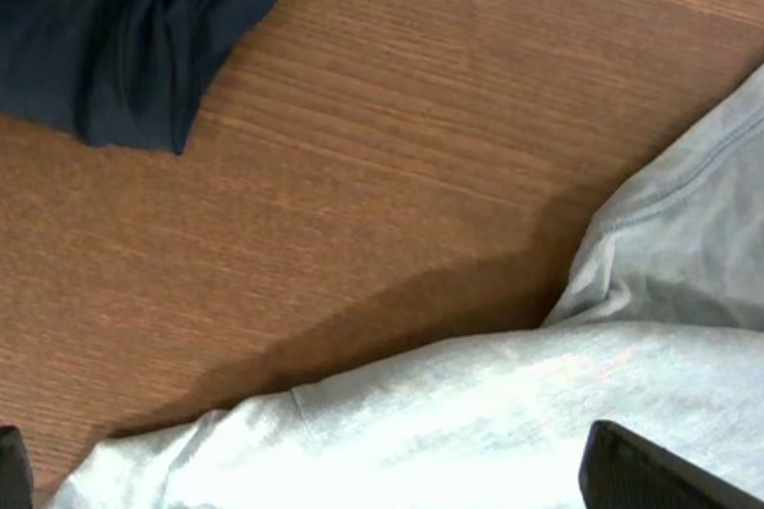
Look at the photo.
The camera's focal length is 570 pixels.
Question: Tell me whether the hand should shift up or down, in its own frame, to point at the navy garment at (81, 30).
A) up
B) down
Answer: A) up

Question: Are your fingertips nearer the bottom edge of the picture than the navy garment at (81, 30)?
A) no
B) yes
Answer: B) yes

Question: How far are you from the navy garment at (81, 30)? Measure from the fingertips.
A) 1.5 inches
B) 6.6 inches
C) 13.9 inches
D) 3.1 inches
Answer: B) 6.6 inches

